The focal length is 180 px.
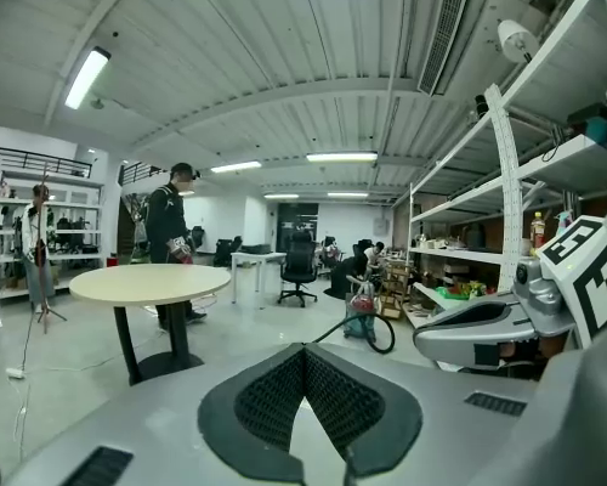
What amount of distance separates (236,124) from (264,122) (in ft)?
1.547

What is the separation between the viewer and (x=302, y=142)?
326.1 centimetres

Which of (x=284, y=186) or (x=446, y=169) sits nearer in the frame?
(x=446, y=169)

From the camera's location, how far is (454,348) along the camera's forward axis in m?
0.103

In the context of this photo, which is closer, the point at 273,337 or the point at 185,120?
the point at 273,337

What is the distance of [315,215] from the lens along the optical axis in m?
5.796

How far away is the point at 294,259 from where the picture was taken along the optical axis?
10.219 feet

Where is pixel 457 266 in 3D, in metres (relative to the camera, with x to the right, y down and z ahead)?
(1.708, 0.237, 1.693)

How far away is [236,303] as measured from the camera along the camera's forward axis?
8.346ft

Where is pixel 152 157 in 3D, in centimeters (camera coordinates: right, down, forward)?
(-336.9, -198.8, 326.3)

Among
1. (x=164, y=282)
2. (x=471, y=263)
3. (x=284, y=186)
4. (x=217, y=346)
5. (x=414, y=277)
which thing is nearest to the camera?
(x=164, y=282)

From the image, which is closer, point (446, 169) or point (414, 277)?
point (446, 169)

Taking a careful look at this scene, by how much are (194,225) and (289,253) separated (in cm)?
459.3

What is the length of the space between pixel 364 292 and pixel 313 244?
1.170 m

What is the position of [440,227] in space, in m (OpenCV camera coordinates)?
(2.083, -0.259, 2.451)

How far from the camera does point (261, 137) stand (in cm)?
311.4

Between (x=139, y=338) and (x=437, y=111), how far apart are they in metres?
4.289

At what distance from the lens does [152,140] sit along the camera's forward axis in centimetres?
258.0

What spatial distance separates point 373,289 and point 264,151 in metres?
3.448

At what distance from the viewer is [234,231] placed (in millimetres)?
5652

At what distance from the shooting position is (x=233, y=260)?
2555mm

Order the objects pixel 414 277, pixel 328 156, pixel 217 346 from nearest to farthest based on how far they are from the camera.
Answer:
1. pixel 217 346
2. pixel 414 277
3. pixel 328 156

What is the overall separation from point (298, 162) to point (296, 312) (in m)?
3.164
